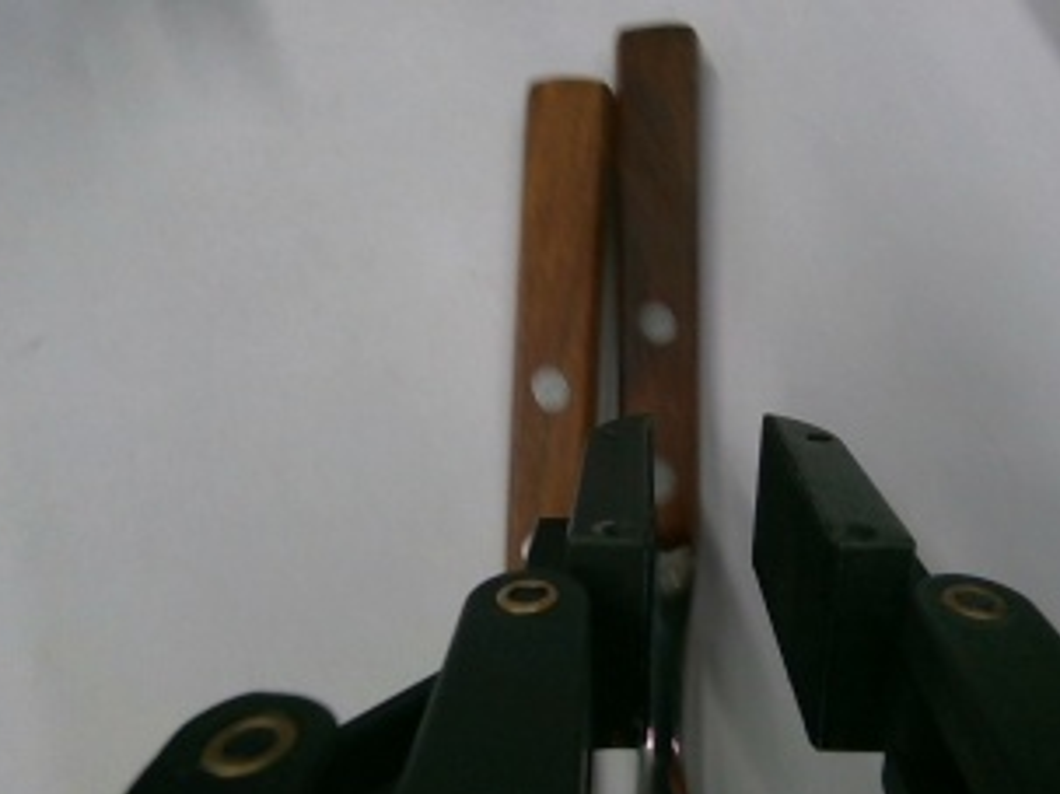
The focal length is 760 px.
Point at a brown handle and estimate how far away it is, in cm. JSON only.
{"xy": [571, 103], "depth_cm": 14.1}
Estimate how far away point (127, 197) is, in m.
0.148
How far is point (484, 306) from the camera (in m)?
0.140
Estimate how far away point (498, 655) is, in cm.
6.2
